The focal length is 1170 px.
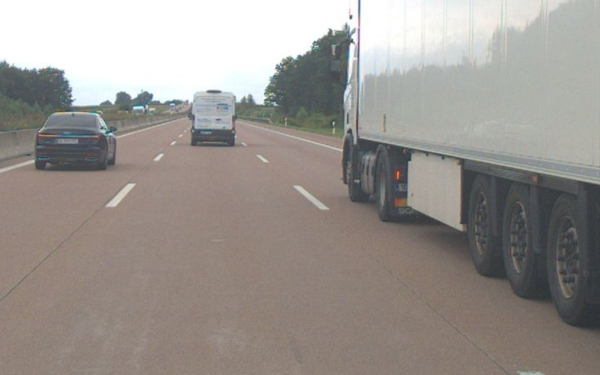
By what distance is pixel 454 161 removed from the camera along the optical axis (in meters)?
12.8

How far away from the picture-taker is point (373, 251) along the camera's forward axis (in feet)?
43.6

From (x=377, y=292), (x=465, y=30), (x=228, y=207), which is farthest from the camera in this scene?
(x=228, y=207)

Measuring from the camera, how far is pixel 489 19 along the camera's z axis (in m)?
11.0

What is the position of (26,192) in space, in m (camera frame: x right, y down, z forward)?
(-5.15, 0.09, 21.77)

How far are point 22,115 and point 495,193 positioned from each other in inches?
1531

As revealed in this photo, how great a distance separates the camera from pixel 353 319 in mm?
8942

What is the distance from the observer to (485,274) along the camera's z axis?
11.6 meters

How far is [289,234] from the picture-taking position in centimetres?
1502

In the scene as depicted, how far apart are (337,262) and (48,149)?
1630 cm

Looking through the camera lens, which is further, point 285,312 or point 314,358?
point 285,312

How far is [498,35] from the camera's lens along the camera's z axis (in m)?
10.6

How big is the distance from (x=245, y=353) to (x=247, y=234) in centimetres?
734

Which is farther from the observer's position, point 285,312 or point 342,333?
point 285,312

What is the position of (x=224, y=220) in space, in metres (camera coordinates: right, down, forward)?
(-1.08, 0.45, 16.72)

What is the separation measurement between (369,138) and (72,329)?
11006mm

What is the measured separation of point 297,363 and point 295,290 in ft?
9.98

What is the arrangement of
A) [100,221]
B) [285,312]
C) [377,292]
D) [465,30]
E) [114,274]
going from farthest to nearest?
1. [100,221]
2. [465,30]
3. [114,274]
4. [377,292]
5. [285,312]

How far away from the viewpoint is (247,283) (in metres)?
10.6

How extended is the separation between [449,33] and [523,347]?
17.7ft

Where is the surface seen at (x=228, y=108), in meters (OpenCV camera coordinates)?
(-3.12, -3.29, 50.82)

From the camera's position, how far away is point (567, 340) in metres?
8.30

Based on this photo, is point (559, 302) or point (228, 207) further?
point (228, 207)
